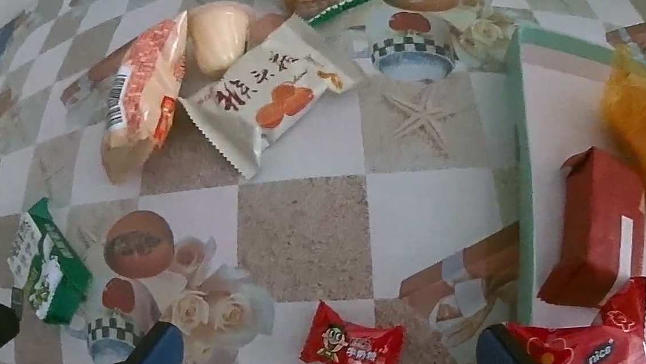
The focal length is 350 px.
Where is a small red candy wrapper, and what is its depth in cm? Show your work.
Pixel: (370, 352)
Edge pixels: (308, 331), (398, 358)
Span in the image = √((398 − 308)² + (358 − 331)²) = 94 px
Physical span ≈ 4.1 cm
Depth = focal length × physical span ÷ span in the image = 350 × 4.1 ÷ 94 = 15.3 cm
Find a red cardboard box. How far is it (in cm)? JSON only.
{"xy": [603, 211], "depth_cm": 12.7}
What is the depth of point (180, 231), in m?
0.181
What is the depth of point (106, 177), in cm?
19.8
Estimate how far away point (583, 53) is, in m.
0.155
